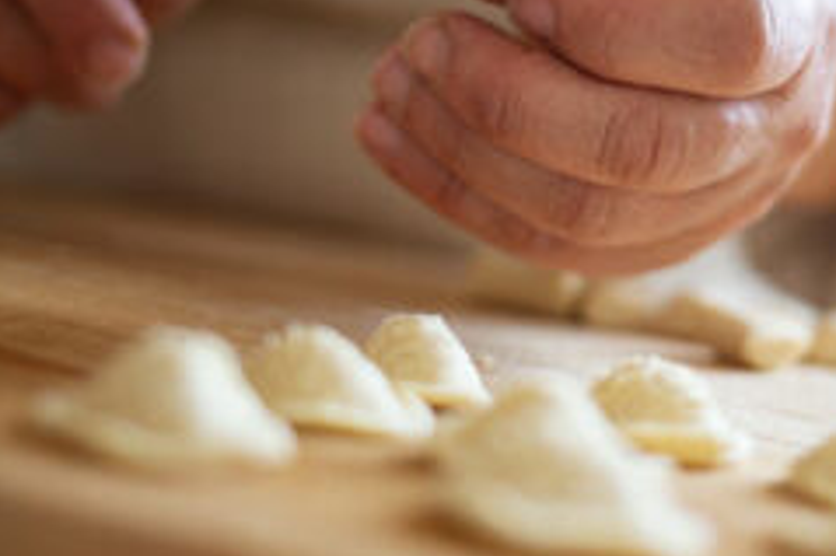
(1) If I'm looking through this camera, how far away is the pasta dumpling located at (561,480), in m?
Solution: 0.289 m
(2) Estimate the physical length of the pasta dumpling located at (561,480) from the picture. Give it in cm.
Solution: 3.7 cm
